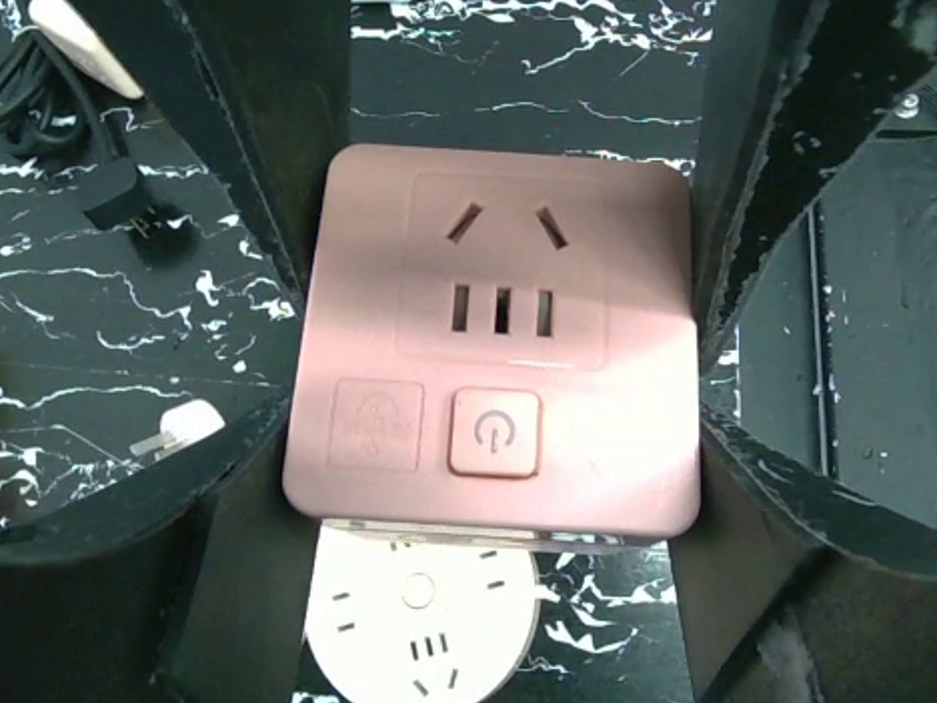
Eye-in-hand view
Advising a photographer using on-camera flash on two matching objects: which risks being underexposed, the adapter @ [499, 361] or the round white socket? the round white socket
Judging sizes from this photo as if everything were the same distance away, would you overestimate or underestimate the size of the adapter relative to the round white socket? overestimate
